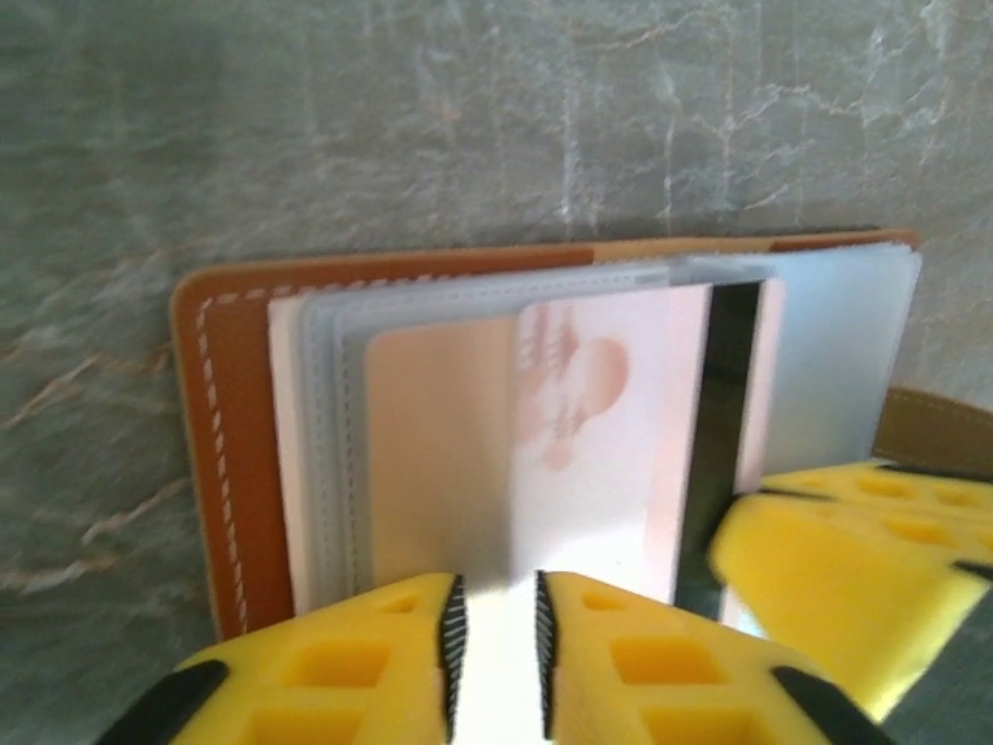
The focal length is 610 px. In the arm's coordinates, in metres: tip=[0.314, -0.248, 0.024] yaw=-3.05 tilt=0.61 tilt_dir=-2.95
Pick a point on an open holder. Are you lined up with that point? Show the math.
Open holder: pixel (217, 433)
Going straight down, the gripper lands at: (488, 591)
Gap right in the image: about -0.032 m
Gap up in the image: about 0.034 m
Image right, in the arm's axes = (cos(yaw), sin(yaw)) = (cos(-3.05), sin(-3.05)) = (-0.996, -0.091)
Image up, in the arm's axes = (-sin(yaw), cos(yaw)) = (0.091, -0.996)
Move = gap right * image right + gap up * image up = -0.032 * (-0.996, -0.091) + 0.034 * (0.091, -0.996) = (0.035, -0.031) m
Goal = tip + move = (0.314, -0.248) + (0.035, -0.031) = (0.349, -0.279) m
Distance to move = sqrt(0.035^2 + (-0.031)^2) = 0.047 m
Lined up (within 0.02 m)? 0.047 >= 0.02, so no
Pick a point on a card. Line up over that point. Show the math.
Card: pixel (526, 449)
Going straight down, the gripper lands at: (488, 591)
Gap right in the image: about 0.008 m
Gap up in the image: about 0.023 m
Image right, in the arm's axes = (cos(yaw), sin(yaw)) = (cos(-3.05), sin(-3.05)) = (-0.996, -0.091)
Image up, in the arm's axes = (-sin(yaw), cos(yaw)) = (0.091, -0.996)
Move = gap right * image right + gap up * image up = 0.008 * (-0.996, -0.091) + 0.023 * (0.091, -0.996) = (-0.006, -0.024) m
Goal = tip + move = (0.314, -0.248) + (-0.006, -0.024) = (0.308, -0.272) m
Distance to move = sqrt((-0.006)^2 + (-0.024)^2) = 0.025 m
Lined up to begin with (within 0.02 m)? 0.025 >= 0.02, so no
